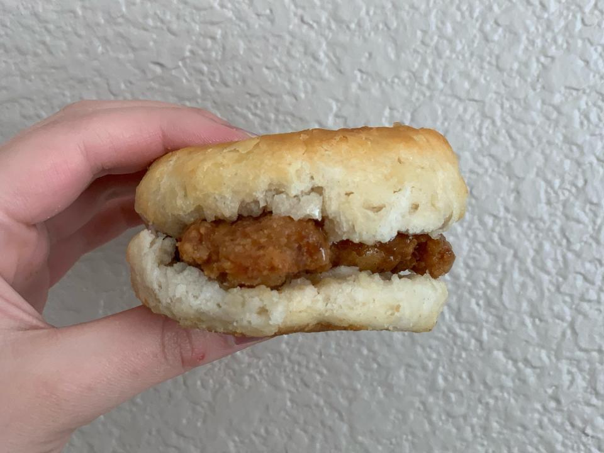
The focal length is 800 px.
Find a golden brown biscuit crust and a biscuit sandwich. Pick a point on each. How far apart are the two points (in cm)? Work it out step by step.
Golden brown biscuit crust: at (314, 182), depth ≈ 19.2 cm
Biscuit sandwich: at (301, 231), depth ≈ 19.4 cm
Gap across the image ≈ 1.2 cm
Depth gap = 19.4 - 19.2 = 0.2 cm
Straight-line distance = sqrt(gap across the image^2 + depth gap^2) = sqrt(1.2^2 + 0.2^2) = 1.2 cm
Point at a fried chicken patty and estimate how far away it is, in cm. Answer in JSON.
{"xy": [299, 250], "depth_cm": 19.3}
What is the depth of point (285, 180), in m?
0.191
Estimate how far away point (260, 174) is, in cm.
19.1
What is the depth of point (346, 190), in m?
0.191
